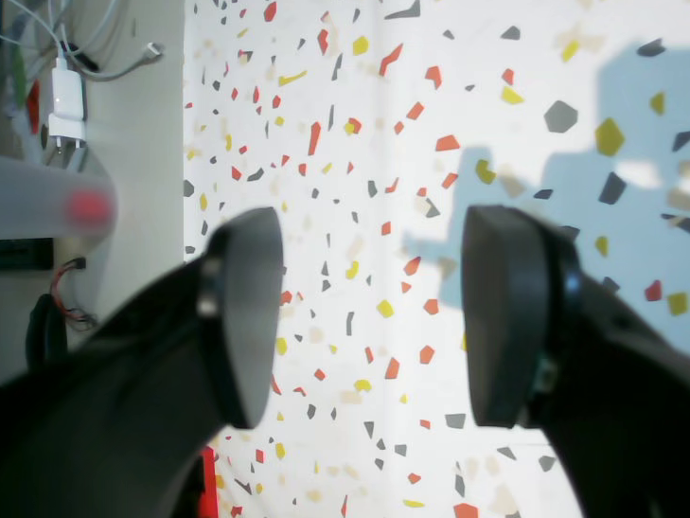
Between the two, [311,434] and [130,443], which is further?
[311,434]

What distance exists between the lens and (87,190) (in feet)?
1.833

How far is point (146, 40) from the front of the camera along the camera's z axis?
524mm

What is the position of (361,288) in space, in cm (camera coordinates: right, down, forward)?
(1.0, 1.8, 30.7)

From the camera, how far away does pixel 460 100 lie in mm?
257

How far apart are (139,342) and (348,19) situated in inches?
11.41

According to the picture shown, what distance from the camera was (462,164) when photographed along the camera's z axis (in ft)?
0.843

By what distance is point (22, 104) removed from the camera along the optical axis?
798 millimetres

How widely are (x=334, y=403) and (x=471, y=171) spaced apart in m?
0.166

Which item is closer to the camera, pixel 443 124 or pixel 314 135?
pixel 443 124

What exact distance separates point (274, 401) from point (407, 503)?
127 millimetres

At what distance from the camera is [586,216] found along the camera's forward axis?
0.211 m

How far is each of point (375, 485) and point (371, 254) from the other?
13.5 cm

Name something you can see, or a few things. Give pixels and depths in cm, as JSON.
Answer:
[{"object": "white charger", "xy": [63, 105], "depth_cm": 63.2}, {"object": "translucent cup", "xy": [20, 205], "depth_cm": 50.4}]

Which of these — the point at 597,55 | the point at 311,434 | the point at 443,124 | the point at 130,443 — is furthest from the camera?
the point at 311,434

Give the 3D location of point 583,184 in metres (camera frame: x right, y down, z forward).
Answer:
(0.101, -0.032, 0.212)

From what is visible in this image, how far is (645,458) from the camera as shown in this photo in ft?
0.213

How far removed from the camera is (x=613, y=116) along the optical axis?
203 millimetres
